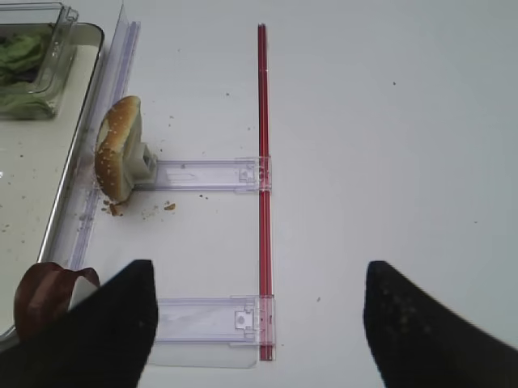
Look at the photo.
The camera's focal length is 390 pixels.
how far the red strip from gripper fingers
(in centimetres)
About 24.1 cm.

